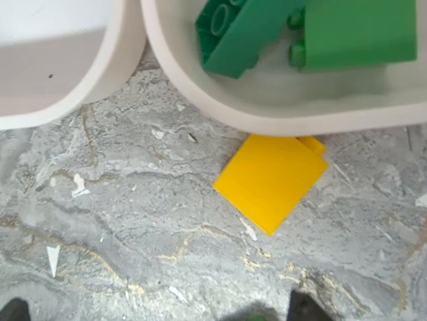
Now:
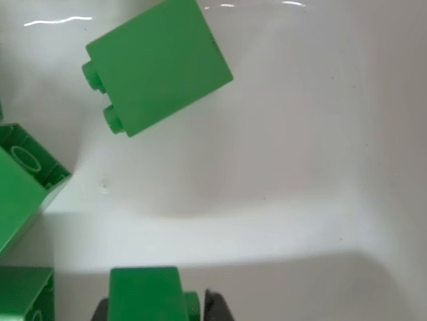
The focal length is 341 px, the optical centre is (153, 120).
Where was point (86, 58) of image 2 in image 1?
out of view
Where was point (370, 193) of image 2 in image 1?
out of view
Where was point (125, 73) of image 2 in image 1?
out of view
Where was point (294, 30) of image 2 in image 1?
out of view
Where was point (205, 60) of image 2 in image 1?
out of view
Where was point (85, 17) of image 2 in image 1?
out of view
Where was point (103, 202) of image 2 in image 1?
out of view
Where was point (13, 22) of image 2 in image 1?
out of view
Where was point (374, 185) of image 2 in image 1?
out of view
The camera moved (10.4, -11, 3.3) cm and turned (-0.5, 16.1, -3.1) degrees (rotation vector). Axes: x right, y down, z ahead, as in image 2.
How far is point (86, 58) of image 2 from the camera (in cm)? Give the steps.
In image 1: out of view, so can't triangulate
Depth by eye ~ 14.2 cm
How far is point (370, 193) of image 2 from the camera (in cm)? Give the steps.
In image 1: out of view, so can't triangulate
Depth by eye ~ 13.9 cm
